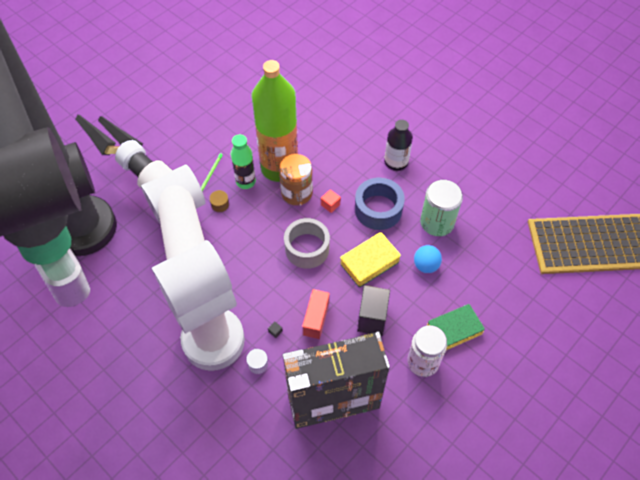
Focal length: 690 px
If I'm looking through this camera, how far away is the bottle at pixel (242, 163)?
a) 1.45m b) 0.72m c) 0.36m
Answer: a
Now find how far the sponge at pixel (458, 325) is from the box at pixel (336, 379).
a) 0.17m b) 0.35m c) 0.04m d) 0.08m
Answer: b
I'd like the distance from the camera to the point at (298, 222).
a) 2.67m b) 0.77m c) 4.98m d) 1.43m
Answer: d
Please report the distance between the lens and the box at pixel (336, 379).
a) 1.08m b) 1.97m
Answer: a
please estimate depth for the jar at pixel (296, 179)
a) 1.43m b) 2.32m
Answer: a
